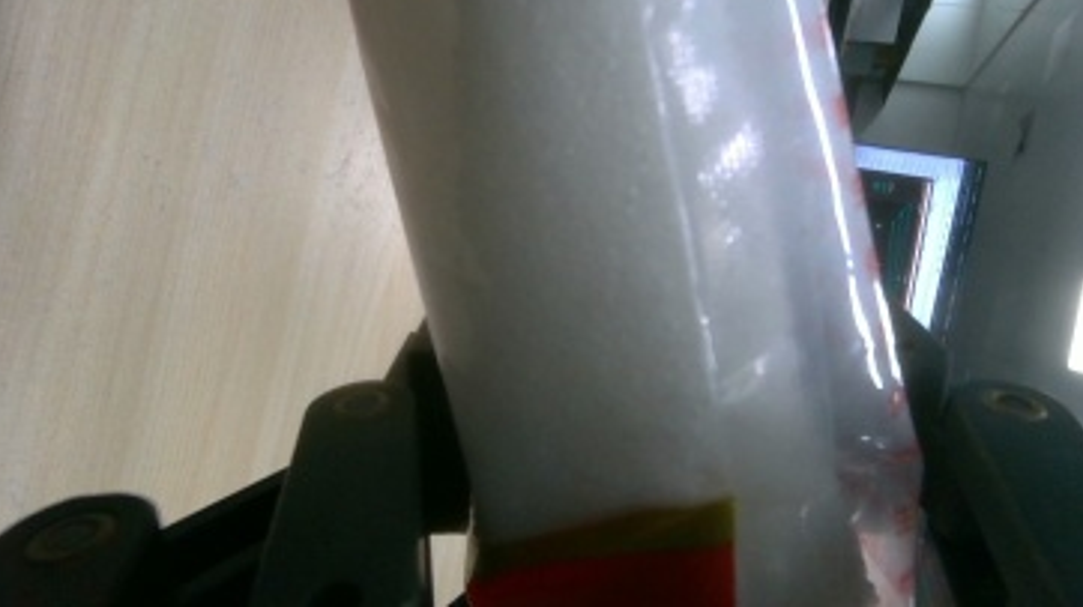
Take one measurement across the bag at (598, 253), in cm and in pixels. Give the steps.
True size ≈ 5.2 cm
Opposite edges: (421, 288), (862, 202)
Apparent size = √((862 - 421)² + (288 - 202)²) = 449 px
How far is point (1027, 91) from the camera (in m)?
3.50
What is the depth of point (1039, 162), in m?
3.33
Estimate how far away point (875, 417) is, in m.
0.07
